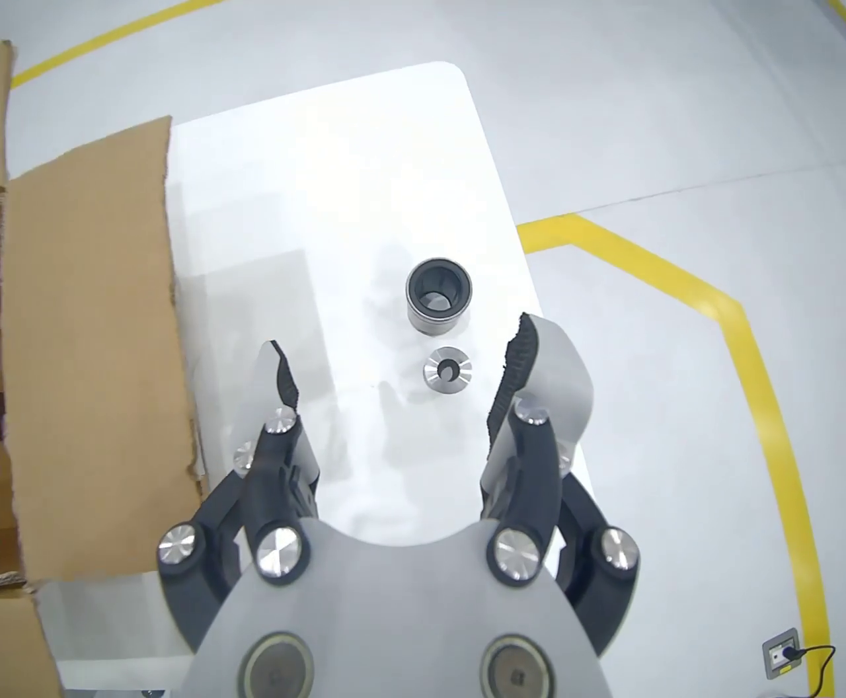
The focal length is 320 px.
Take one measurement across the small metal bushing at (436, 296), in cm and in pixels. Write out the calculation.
Real span ≈ 5.0 cm
Edges: (406, 296), (470, 296)
Span in the image = 470 − 406 = 64 px
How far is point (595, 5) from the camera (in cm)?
111.6
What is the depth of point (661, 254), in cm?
91.8
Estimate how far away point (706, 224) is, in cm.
93.0
